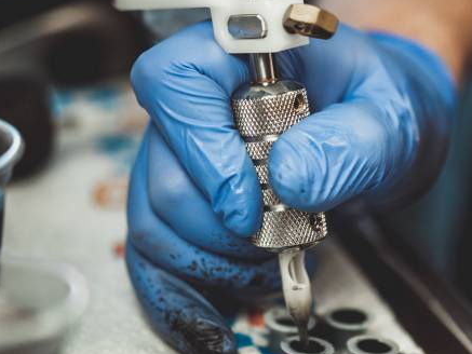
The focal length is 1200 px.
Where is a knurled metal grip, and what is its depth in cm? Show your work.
Pixel: (259, 141)
Edge pixels: (261, 85), (290, 247)
Span in pixels = sqrt((290 - 261)**2 + (247 - 85)**2) = 165 px
Real span ~ 5.1 cm
Depth = focal length * real span / span in pixels = 1200 * 5.1 / 165 = 37.1 cm
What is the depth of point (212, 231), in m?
0.404
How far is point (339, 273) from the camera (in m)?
0.458
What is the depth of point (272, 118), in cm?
36.9
